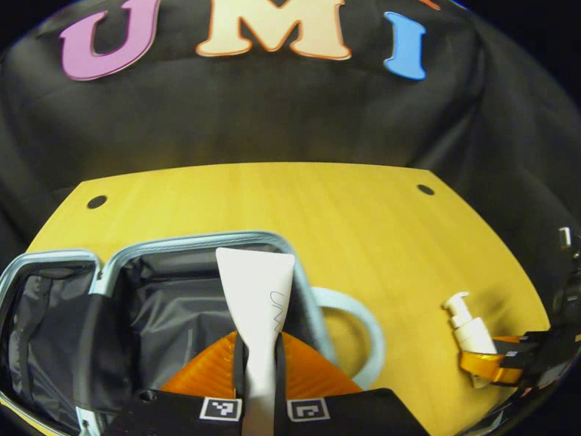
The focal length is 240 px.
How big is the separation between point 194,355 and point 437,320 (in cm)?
33.6

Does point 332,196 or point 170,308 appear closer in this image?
point 170,308

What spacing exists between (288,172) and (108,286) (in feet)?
1.568

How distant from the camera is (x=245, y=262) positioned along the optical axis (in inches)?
6.30

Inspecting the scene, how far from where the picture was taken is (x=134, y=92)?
0.379m

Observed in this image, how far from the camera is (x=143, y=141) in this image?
0.474 meters

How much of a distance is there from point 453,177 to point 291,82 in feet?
2.076

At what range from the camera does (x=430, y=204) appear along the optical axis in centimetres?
53.6

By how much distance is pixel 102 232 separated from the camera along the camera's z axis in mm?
340

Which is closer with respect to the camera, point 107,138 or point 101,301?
point 101,301

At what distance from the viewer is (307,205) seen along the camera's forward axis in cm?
46.4

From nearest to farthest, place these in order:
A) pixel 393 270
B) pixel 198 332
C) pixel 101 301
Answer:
pixel 101 301, pixel 198 332, pixel 393 270

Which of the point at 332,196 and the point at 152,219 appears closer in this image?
the point at 152,219

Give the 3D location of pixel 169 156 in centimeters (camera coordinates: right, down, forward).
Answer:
(-30.1, -18.6, 52.7)

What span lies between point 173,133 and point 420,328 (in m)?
0.660

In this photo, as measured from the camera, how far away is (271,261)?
0.536 feet

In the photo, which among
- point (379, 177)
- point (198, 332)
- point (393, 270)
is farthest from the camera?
point (379, 177)

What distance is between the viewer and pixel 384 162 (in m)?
0.694

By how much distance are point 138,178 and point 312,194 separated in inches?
17.03

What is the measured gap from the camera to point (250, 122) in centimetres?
52.4

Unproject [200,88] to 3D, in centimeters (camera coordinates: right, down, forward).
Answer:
(-18.9, -33.8, 42.9)

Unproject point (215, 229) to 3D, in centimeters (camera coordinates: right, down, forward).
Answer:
(-12.6, 2.1, 38.2)

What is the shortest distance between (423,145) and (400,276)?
560mm
